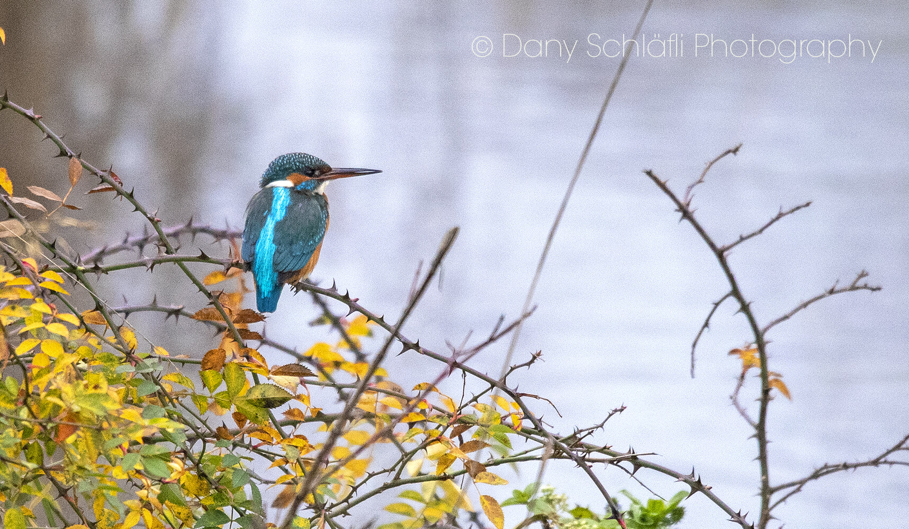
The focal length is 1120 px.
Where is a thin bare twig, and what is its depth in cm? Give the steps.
Location: (822, 296)
Edge pixels: (761, 329), (867, 275)
Apparent span = √((867 - 761)² + (329 - 275)²) = 119 px
Real span ≈ 7.5 cm
Depth = focal length × real span / apparent span = 1120 × 7.5 / 119 = 70.6 cm
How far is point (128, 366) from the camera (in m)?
0.657
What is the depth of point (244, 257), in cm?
88.4
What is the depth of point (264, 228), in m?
0.919
